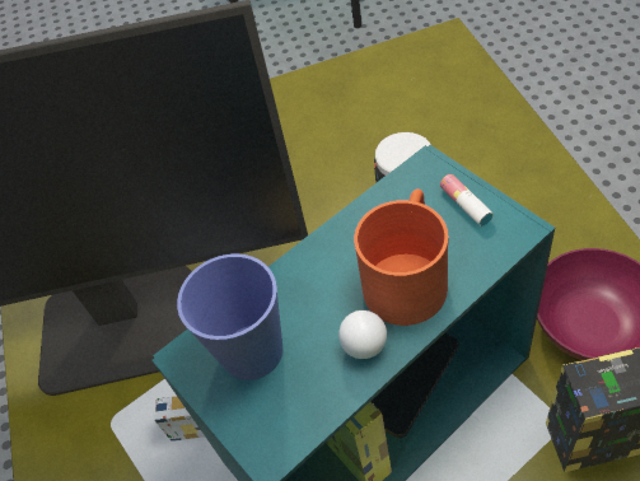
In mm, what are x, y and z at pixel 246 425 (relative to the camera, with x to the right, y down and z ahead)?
(-63, 160, 622)

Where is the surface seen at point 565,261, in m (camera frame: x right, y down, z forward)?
(0.333, 0.028, 0.949)

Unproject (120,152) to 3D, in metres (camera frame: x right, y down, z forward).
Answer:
(-0.212, -0.094, 0.770)

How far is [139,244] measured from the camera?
894 mm

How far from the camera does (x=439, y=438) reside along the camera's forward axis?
0.866 meters

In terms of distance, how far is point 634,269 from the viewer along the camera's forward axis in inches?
36.43

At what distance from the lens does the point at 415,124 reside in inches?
47.39

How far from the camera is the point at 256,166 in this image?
82.0cm

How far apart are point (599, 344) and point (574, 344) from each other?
0.033 m

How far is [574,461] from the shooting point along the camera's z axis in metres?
0.801

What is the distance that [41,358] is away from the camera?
3.326 feet

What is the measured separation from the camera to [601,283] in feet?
3.133

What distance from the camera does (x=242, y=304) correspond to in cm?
65.4
